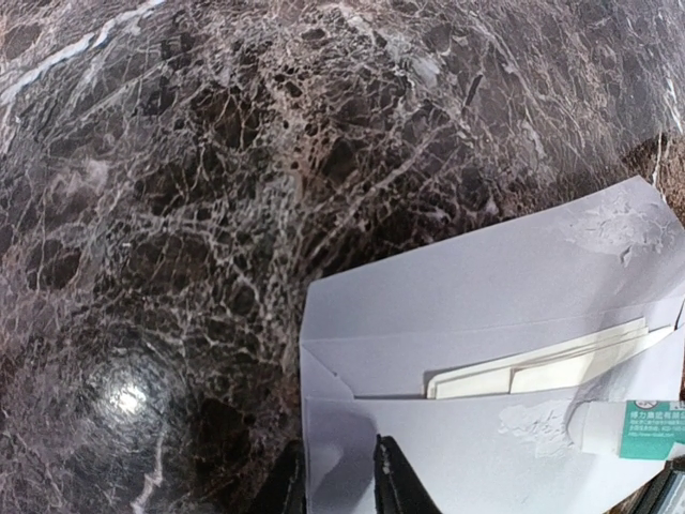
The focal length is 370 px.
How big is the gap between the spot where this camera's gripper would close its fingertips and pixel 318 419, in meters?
0.012

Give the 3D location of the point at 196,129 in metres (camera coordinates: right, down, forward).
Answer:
(-0.038, -0.036, 0.094)

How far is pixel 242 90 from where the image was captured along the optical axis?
0.097m

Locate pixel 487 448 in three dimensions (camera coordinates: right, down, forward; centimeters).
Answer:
(5.2, 6.4, 10.6)

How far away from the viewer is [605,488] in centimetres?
12.3

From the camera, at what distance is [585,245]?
0.398ft

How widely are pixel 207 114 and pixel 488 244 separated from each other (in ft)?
0.309

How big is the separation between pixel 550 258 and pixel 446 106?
0.211ft

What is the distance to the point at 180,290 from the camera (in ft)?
0.298

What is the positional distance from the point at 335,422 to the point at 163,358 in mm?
51

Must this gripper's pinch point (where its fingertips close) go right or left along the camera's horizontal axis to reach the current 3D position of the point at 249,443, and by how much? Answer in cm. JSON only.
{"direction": "left", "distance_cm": 2.6}

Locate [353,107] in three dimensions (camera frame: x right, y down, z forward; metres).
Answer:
(0.006, -0.045, 0.104)

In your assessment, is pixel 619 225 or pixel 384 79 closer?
pixel 384 79

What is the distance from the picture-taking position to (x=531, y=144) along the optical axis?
0.120m

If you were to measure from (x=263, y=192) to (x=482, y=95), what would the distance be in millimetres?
85

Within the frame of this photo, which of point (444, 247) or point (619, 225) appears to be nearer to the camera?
point (444, 247)

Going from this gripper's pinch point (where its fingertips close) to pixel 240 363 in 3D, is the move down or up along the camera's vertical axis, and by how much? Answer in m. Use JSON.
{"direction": "up", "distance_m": 0.026}

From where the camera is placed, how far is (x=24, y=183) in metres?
0.081

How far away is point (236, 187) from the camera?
9.6cm

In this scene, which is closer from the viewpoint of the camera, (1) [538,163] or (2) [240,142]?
(2) [240,142]

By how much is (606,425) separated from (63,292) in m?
0.186

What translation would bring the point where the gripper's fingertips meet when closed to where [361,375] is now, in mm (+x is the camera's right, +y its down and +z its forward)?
(5, -21, 7)

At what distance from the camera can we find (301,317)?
0.098 meters

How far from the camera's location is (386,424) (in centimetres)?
10.0
